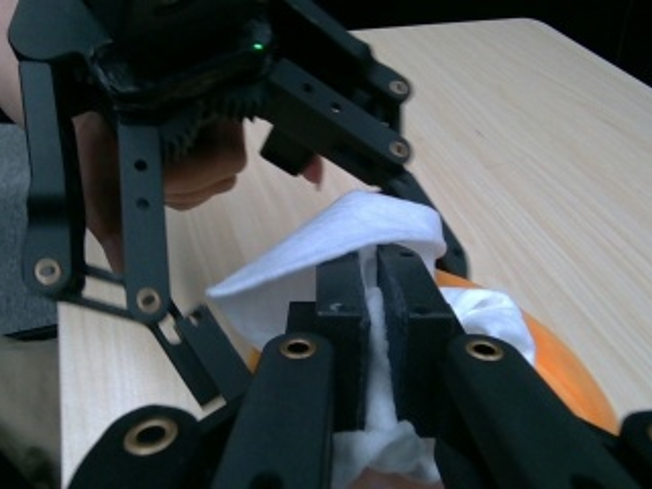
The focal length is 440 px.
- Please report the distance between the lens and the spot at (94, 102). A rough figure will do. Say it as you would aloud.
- thirteen centimetres
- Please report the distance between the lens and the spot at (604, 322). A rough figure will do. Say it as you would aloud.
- twenty-seven centimetres
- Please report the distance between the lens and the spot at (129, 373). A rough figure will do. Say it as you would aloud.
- twenty-two centimetres
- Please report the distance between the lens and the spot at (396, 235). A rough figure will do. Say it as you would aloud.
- eleven centimetres
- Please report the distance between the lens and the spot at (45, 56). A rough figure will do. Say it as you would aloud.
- eleven centimetres
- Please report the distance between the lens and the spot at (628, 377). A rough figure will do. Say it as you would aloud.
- twenty-four centimetres
